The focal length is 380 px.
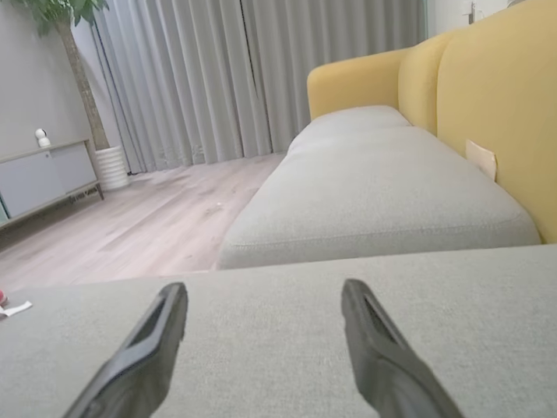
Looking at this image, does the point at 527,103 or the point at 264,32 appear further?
the point at 264,32

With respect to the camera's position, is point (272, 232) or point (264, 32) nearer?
point (272, 232)

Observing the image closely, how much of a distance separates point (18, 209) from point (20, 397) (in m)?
2.480

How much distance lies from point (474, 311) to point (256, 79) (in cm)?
380.1

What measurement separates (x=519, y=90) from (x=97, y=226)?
232.6cm

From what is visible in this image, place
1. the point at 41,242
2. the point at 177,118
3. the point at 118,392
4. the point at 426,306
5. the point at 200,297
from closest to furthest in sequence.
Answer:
1. the point at 118,392
2. the point at 426,306
3. the point at 200,297
4. the point at 41,242
5. the point at 177,118

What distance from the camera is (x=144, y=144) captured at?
4.252 m

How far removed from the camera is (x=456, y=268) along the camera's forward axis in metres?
0.406

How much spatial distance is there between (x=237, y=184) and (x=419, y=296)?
259.2cm

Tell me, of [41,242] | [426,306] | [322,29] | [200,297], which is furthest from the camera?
[322,29]

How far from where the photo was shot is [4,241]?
244.7cm

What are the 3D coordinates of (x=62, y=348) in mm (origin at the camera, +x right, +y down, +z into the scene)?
(-219, 141, 362)

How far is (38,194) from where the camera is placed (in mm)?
2519

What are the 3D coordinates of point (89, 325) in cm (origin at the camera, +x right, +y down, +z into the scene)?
(-21.1, 12.8, 40.2)

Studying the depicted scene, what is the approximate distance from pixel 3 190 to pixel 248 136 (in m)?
2.322

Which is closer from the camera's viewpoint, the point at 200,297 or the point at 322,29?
the point at 200,297

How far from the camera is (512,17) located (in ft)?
2.867

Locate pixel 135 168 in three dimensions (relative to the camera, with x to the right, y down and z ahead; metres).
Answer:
(-1.623, -0.451, 4.358)

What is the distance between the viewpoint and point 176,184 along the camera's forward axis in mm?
3335

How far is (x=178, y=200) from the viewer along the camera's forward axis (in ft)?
8.925

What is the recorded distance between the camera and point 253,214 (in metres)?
0.803

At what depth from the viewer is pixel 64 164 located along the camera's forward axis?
280.8 centimetres

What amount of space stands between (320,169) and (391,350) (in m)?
0.967
